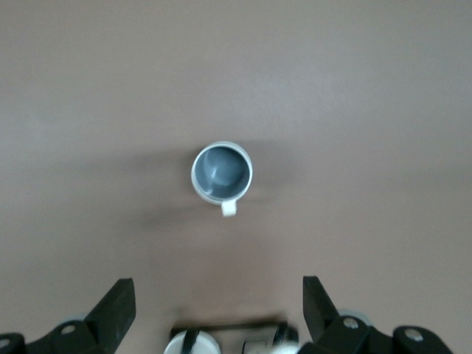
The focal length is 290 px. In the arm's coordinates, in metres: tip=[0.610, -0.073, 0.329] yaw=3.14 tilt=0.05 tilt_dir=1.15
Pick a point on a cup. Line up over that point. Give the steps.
Cup: pixel (222, 169)
Where the gripper would land: (233, 182)
Offset right in the picture ~ -0.019 m
Offset up in the picture ~ 0.022 m
Picture right, in the arm's axes = (cos(yaw), sin(yaw)) = (cos(3.14), sin(3.14)) = (-1.000, 0.002)
Picture up, in the arm's axes = (-sin(yaw), cos(yaw)) = (-0.002, -1.000)
Move = offset right * picture right + offset up * picture up = -0.019 * (-1.000, 0.002) + 0.022 * (-0.002, -1.000) = (0.019, -0.022) m
New position = tip + move = (0.610, -0.073) + (0.019, -0.022) = (0.629, -0.095) m
Length of the move = sqrt(0.019**2 + (-0.022)**2) = 0.029 m
Already lined up (within 0.02 m)? 0.029 >= 0.02, so no
